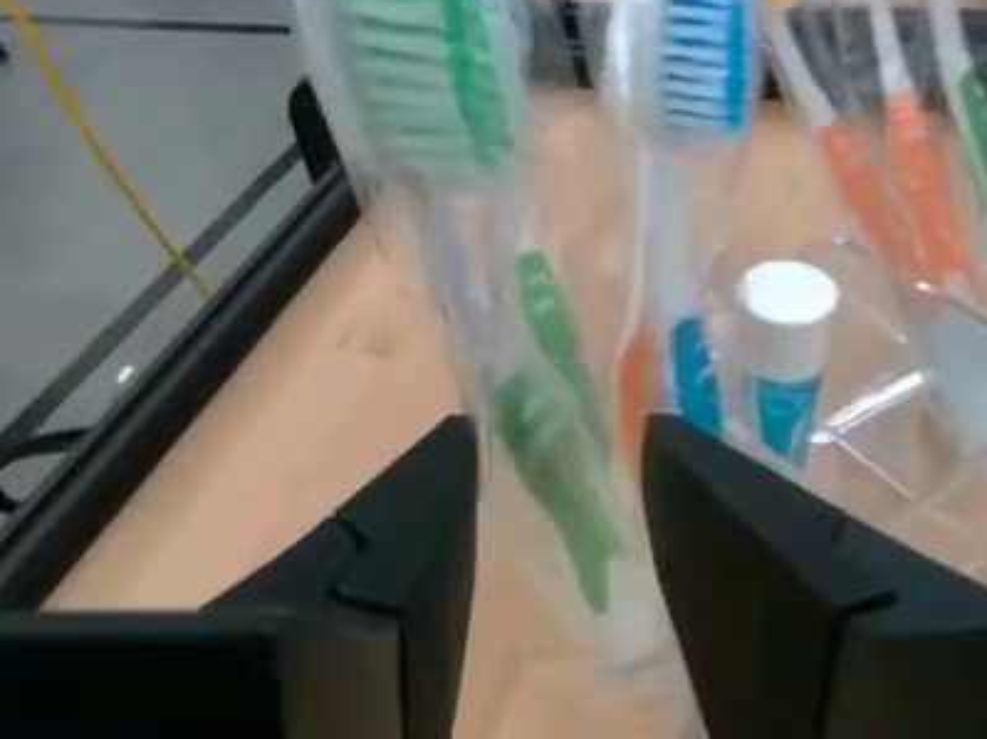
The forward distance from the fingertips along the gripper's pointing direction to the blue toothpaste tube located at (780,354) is 7.0 cm.
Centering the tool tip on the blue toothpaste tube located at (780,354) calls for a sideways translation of 5.7 cm right.
